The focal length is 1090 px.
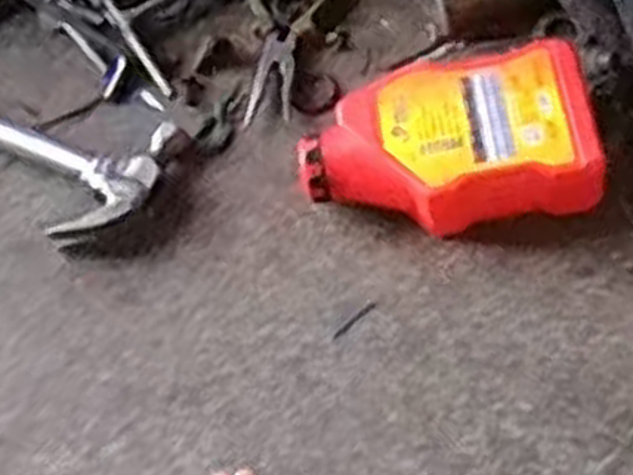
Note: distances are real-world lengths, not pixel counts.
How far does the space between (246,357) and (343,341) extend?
0.069 meters

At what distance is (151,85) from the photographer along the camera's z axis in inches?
35.19

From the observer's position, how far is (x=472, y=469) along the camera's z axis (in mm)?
716

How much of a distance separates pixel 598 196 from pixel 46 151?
43.4cm

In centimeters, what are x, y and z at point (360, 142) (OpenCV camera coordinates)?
(3.1, -6.7, 78.0)

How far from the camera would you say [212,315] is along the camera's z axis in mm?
807

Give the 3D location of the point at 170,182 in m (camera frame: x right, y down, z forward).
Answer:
(-0.109, -0.042, 0.852)

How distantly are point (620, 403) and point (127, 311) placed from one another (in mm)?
358

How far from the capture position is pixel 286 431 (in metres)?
0.756

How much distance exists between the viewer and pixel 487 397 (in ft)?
2.420

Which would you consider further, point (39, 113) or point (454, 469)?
point (39, 113)

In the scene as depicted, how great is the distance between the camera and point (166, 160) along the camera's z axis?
862mm

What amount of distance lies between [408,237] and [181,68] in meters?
0.251

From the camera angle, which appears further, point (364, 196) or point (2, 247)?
point (2, 247)

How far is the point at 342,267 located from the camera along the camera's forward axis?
806 millimetres

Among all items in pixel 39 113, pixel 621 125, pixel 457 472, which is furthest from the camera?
pixel 39 113

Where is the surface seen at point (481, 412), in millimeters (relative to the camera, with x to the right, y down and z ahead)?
(110, 116, 733)

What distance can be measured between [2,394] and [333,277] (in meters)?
0.245

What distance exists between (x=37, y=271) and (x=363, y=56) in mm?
302

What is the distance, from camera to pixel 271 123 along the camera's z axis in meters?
0.882

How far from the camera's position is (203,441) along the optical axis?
76.6 centimetres

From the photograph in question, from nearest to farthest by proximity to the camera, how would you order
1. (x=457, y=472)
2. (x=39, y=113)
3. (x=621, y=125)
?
1. (x=457, y=472)
2. (x=621, y=125)
3. (x=39, y=113)
